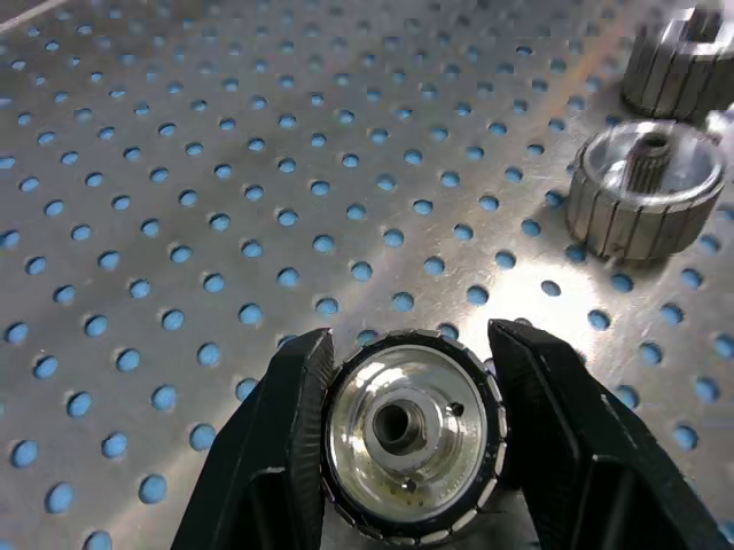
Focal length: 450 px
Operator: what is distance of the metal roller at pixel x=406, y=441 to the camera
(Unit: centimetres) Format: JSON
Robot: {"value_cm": 8.3}
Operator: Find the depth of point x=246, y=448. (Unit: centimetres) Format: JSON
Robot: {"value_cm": 6.7}
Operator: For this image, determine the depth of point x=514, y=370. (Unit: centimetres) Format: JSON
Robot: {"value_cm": 8.8}
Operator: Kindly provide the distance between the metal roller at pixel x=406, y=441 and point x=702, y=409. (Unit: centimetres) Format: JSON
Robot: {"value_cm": 8.5}
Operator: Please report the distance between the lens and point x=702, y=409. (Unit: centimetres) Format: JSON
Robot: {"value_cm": 11.5}
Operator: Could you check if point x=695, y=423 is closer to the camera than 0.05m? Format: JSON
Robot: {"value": false}
